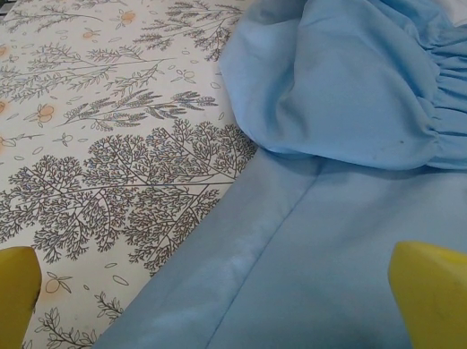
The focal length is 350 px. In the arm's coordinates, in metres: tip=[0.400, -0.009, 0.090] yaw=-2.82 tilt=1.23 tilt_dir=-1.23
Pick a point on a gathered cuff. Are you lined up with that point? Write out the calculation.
Gathered cuff: at (455, 98)
Going straight down, the gripper lands at: (223, 313)
Offset right in the image ≈ 0.117 m
Offset up in the image ≈ 0.088 m
Image right, in the arm's axes = (cos(yaw), sin(yaw)) = (cos(-2.82), sin(-2.82)) = (-0.949, -0.316)
Image up, in the arm's axes = (-sin(yaw), cos(yaw)) = (0.316, -0.949)
Move = offset right · image right + offset up · image up = 0.117 · (-0.949, -0.316) + 0.088 · (0.316, -0.949) = (-0.083, -0.120) m
Target = tip + move = (0.400, -0.009) + (-0.083, -0.120) = (0.317, -0.129) m
Distance to move = √((-0.083)² + (-0.120)²) = 0.146 m
Lined up (within 0.02 m)? 0.146 ≥ 0.02, so no
